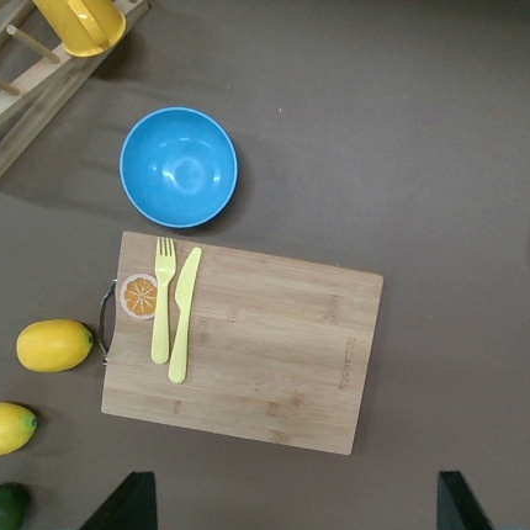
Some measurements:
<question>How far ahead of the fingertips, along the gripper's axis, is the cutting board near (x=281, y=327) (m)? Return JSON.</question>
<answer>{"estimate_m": 0.441}</answer>
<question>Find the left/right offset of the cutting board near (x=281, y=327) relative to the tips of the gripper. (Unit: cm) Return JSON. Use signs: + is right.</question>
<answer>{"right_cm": -4.9}</answer>
